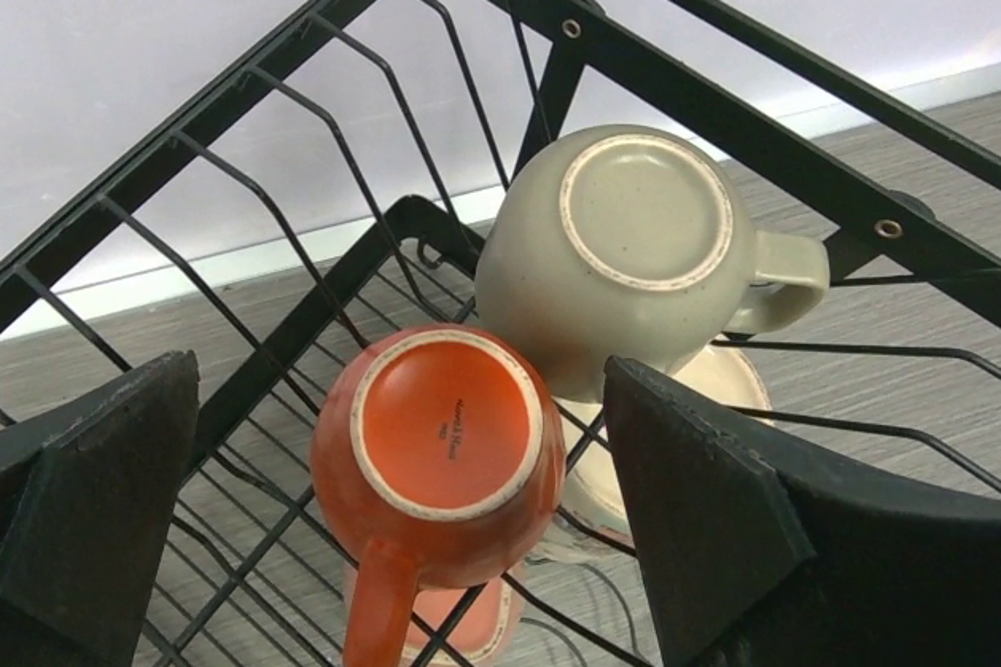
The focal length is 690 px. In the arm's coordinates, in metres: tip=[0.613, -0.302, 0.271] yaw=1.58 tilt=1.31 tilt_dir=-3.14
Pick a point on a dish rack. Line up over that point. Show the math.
Dish rack: pixel (249, 612)
Going straight down, the gripper lands at: (399, 371)
Offset right in the image ≈ -0.070 m
Offset up in the image ≈ -0.048 m
Image right, in the arm's axes = (cos(yaw), sin(yaw)) = (cos(1.58), sin(1.58)) = (-0.009, 1.000)
Image up, in the arm's axes = (-sin(yaw), cos(yaw)) = (-1.000, -0.009)
Move = offset right × image right + offset up × image up = -0.070 × (-0.009, 1.000) + (-0.048) × (-1.000, -0.009) = (0.049, -0.070) m
Target = tip + move = (0.613, -0.302) + (0.049, -0.070) = (0.662, -0.372) m
Distance to move = √(0.049² + (-0.070)²) = 0.085 m
Lined up before the move (within 0.02 m)? 0.085 ≥ 0.02, so no
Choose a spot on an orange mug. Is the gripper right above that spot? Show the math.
Orange mug: pixel (436, 440)
Going straight down, the gripper lands at: (399, 371)
Offset right in the image ≈ 0.008 m
Offset up in the image ≈ -0.016 m
Image right, in the arm's axes = (cos(yaw), sin(yaw)) = (cos(1.58), sin(1.58)) = (-0.009, 1.000)
Image up, in the arm's axes = (-sin(yaw), cos(yaw)) = (-1.000, -0.009)
Move = offset right × image right + offset up × image up = 0.008 × (-0.009, 1.000) + (-0.016) × (-1.000, -0.009) = (0.016, 0.008) m
Target = tip + move = (0.613, -0.302) + (0.016, 0.008) = (0.629, -0.294) m
Distance to move = √(0.016² + 0.008²) = 0.018 m
Lined up (within 0.02 m)? 0.018 < 0.02, so yes
